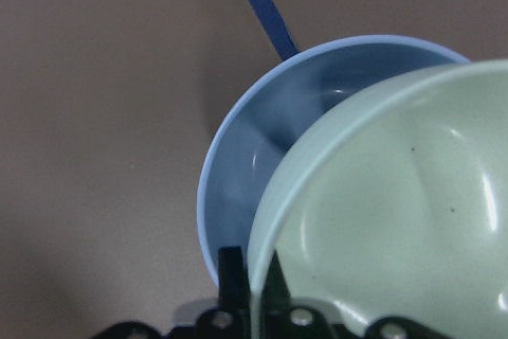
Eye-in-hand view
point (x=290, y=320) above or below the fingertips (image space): Below.
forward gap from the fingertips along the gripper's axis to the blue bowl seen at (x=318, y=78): 7.7 cm.
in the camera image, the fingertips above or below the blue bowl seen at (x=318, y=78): Below.
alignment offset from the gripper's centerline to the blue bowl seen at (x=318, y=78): 3.8 cm to the right and 6.0 cm up.
